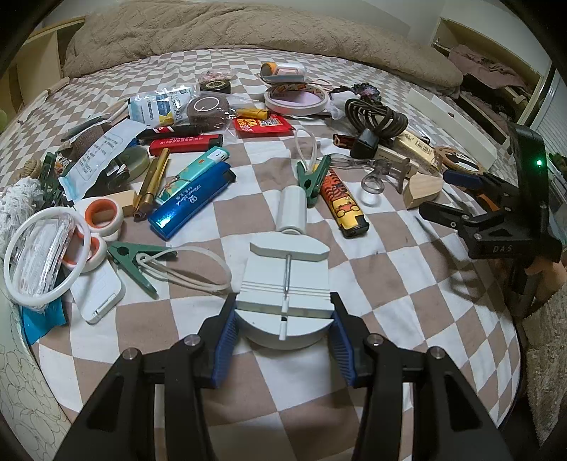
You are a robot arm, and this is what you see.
Question: Give me the depth of the checked bedsheet near (408, 301). Use centimeters.
Answer: From the look of it, the checked bedsheet near (408, 301) is 13.5 cm from the camera.

Question: camera distance: the spot at pixel (323, 273) less than the spot at pixel (214, 364)?
Answer: No.

Question: Not the pixel distance, the real one: how far is the spot at pixel (120, 252) from the checked bedsheet near (408, 301)? Use centimeters.
Answer: As the crow flies, the spot at pixel (120, 252) to the checked bedsheet near (408, 301) is 20.4 cm.

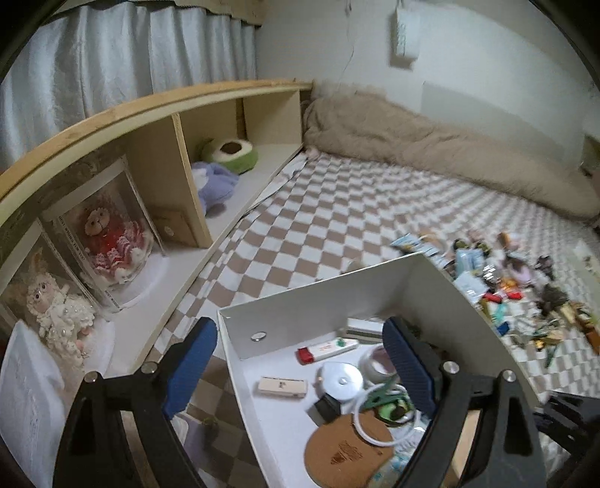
Question: Give me the depth of the white box near (323, 297). Use centimeters.
Answer: From the look of it, the white box near (323, 297) is 25.1 cm from the camera.

Question: camera distance: the spot at pixel (230, 320) less than the spot at pixel (482, 291)?
Answer: Yes.

Question: Not the pixel distance, the real one: how far is the spot at pixel (441, 90) from the white box near (323, 297)? Use centimeters.
Answer: As the crow flies, the spot at pixel (441, 90) to the white box near (323, 297) is 126.4 cm.

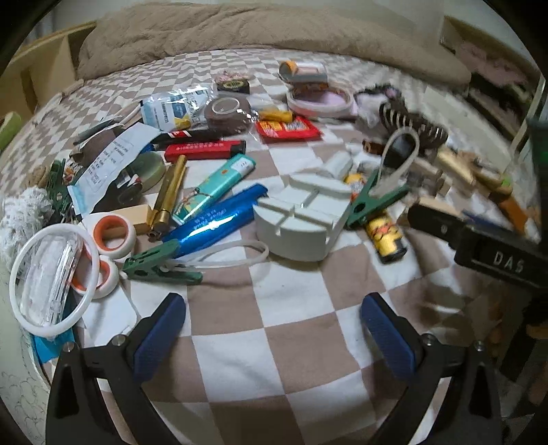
Question: Give me the depth of the green clip near (372, 202). Use centimeters.
Answer: From the look of it, the green clip near (372, 202) is 13.4 cm from the camera.

Question: camera distance: the spot at pixel (113, 199) less than the bedspread near (281, 346)?
Answer: No.

Question: Not the pixel distance, the real one: how far is the spot at pixel (113, 199) from the green clip near (372, 202)? Use centimeters.
Answer: As the crow flies, the spot at pixel (113, 199) to the green clip near (372, 202) is 19.4 cm.

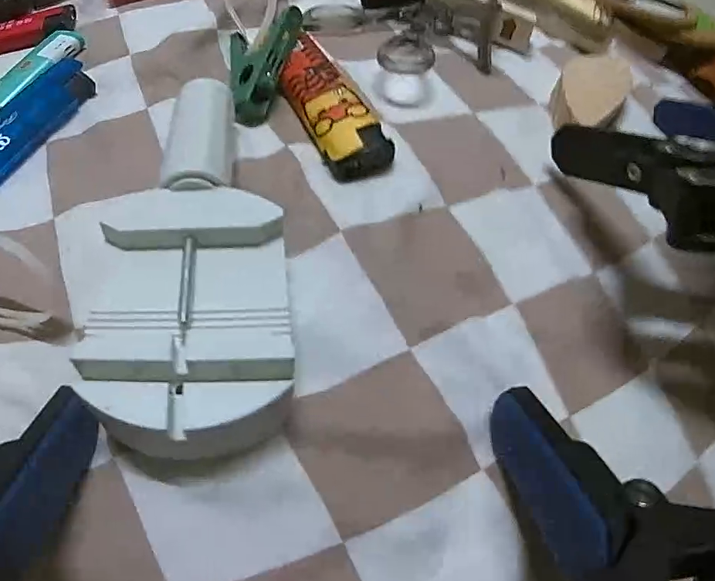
Question: Give me the depth of the blue lighter near (10, 161). Use centimeters.
Answer: From the look of it, the blue lighter near (10, 161) is 12.3 cm from the camera.

Question: camera distance: the cylinder handle near (200, 132) less than the orange tiger-print lighter near (334, 107)?
Answer: Yes.

Question: Not the pixel distance, the real one: how far is the green clothes peg near (261, 68) from the blue lighter near (10, 161)? Use centimeters.
Answer: As the crow flies, the green clothes peg near (261, 68) to the blue lighter near (10, 161) is 9.4 cm.

